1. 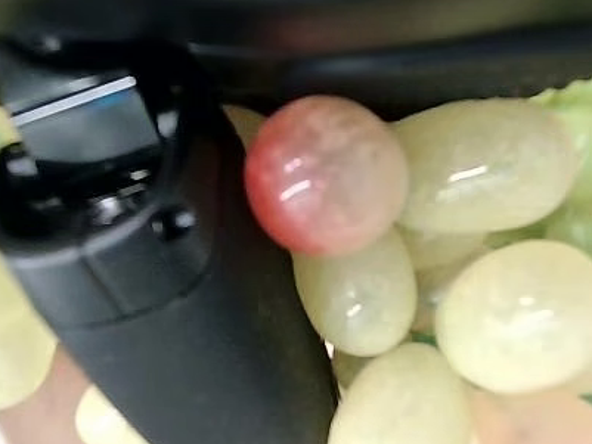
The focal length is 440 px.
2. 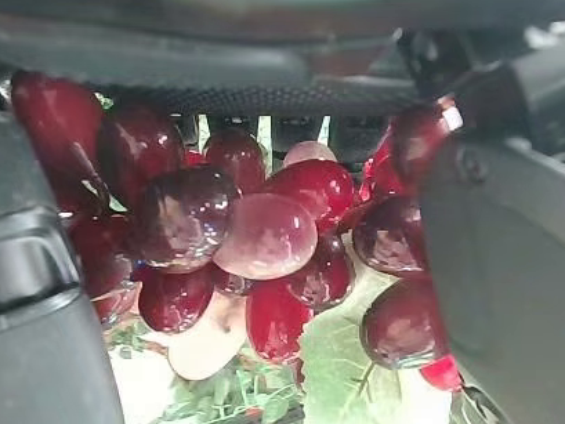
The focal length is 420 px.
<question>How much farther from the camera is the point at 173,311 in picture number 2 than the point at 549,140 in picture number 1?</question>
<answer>0.031 meters</answer>
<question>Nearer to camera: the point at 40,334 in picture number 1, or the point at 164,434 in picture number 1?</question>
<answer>the point at 164,434 in picture number 1</answer>
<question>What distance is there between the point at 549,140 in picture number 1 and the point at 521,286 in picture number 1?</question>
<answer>roughly 0.022 meters</answer>
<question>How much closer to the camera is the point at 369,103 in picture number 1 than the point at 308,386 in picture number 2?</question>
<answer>0.036 meters</answer>
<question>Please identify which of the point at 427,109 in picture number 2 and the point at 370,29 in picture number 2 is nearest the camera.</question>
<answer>the point at 370,29 in picture number 2</answer>
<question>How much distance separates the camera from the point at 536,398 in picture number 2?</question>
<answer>roughly 0.066 meters</answer>
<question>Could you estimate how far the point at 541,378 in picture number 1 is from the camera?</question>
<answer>roughly 0.070 meters</answer>
